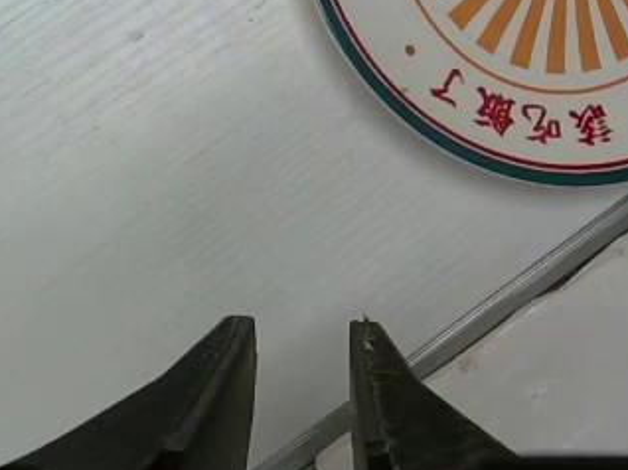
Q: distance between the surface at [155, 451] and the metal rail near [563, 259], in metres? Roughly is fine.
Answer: 0.20
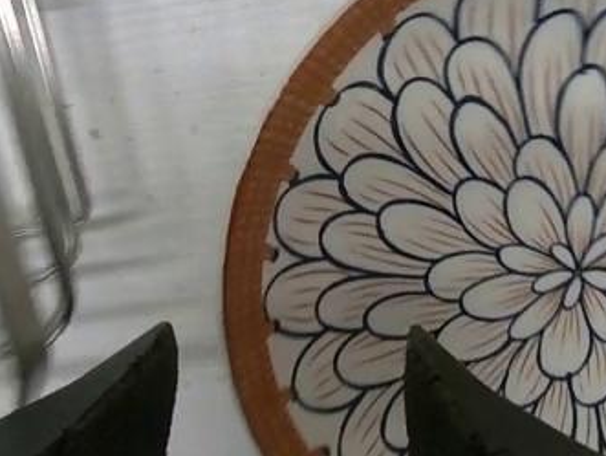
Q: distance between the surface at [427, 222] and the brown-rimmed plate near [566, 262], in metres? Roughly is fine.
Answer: 0.05
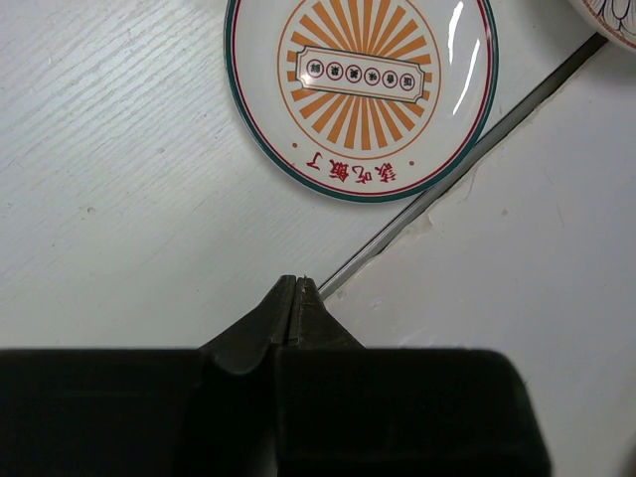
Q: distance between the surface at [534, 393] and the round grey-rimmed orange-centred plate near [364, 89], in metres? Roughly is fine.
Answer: 0.28
